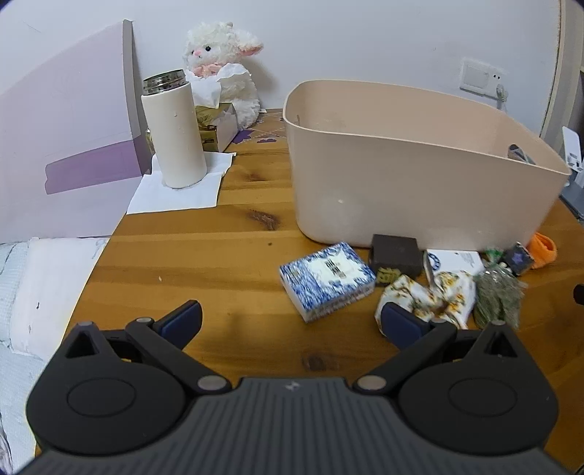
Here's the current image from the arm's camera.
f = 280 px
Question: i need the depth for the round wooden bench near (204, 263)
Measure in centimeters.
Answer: 25.2 cm.

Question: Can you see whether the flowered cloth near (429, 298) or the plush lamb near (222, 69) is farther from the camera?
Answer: The plush lamb.

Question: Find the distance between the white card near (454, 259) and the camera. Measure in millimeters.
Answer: 228 mm.

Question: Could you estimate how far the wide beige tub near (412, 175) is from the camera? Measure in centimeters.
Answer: 18.8 cm.

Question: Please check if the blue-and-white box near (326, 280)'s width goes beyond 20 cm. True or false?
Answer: False.

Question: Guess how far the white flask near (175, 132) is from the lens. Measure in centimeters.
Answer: 29.1 cm.

